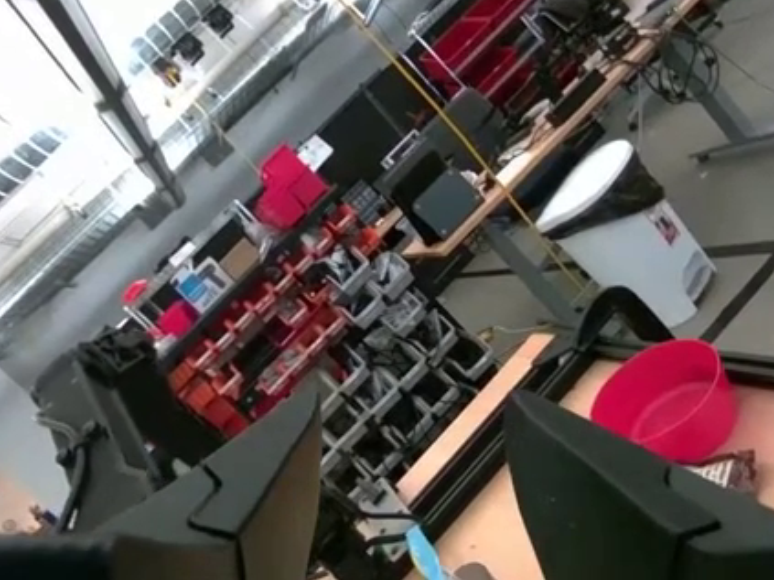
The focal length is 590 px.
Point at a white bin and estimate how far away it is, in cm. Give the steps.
Position in the image: (637, 251)
Edges: (570, 174), (702, 292)
Size in pixels = sqrt((702 - 570)^2 + (292 - 174)^2) = 177 px
Physical size ≈ 64.0 cm
Depth = focal length * physical size / size in pixels = 590 * 64.0 / 177 = 213.3 cm
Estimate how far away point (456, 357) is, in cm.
234.9
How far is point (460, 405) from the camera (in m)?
2.322
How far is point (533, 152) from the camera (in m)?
2.296
